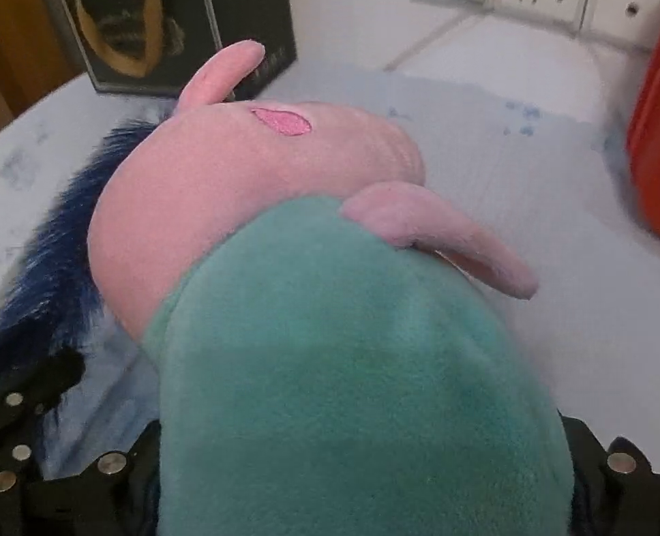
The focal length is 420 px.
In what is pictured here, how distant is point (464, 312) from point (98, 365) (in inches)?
10.31

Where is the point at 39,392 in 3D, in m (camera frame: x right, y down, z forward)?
(-0.113, 0.048, 0.129)

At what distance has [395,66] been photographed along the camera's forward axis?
417mm

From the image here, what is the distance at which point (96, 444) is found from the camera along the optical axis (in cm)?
22.4

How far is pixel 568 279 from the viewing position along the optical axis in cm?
25.4

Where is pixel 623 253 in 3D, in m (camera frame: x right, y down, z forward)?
(0.218, -0.010, 0.258)

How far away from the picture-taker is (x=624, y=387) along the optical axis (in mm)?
204

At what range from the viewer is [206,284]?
0.092m

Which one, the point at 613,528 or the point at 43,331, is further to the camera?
the point at 43,331

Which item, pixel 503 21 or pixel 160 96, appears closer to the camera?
pixel 503 21

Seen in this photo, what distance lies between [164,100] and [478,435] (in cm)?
48.9

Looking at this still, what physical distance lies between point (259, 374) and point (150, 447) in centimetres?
3.6

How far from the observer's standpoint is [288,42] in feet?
1.402

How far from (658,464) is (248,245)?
0.256 m

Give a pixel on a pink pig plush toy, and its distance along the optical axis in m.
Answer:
[322, 342], 0.079 m

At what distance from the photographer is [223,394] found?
0.251 feet

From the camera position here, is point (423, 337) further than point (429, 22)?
No

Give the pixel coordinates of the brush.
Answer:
[56, 267]

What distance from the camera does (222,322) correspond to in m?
0.085
